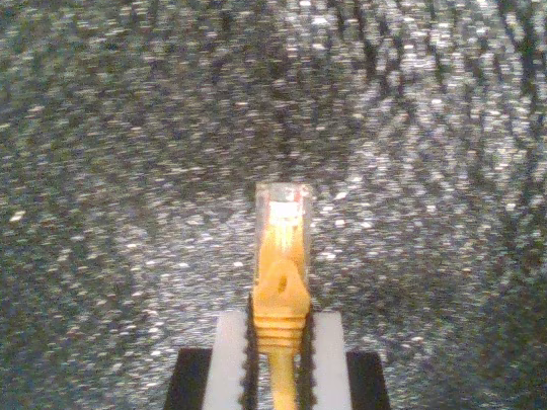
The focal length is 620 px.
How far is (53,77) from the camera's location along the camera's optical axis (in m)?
0.26

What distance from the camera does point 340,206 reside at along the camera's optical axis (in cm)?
28.4

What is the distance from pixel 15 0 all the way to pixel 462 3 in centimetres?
18.2

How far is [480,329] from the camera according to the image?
306mm

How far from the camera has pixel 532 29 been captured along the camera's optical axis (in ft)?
0.86

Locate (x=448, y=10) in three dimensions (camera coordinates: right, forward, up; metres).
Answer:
(0.074, 0.259, 0.082)

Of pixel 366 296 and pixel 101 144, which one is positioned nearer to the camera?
pixel 101 144

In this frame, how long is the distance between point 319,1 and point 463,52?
6.6cm

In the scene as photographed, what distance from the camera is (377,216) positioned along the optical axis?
28.7 cm

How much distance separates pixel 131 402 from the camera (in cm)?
30.3

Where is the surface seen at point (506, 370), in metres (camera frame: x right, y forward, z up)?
(0.118, 0.312, -0.083)

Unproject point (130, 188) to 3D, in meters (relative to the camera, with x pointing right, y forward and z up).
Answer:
(-0.063, 0.275, 0.007)

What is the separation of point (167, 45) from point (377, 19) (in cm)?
8.8

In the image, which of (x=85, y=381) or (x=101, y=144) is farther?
(x=85, y=381)

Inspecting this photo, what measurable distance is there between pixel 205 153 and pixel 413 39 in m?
0.10

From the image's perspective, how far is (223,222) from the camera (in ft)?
0.93

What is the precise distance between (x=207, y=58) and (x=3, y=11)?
0.268 feet

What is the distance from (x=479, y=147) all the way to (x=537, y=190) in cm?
3.6

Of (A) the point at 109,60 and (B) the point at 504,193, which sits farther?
(B) the point at 504,193

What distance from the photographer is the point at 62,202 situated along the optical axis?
0.900ft

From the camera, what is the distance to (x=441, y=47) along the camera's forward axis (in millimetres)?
264
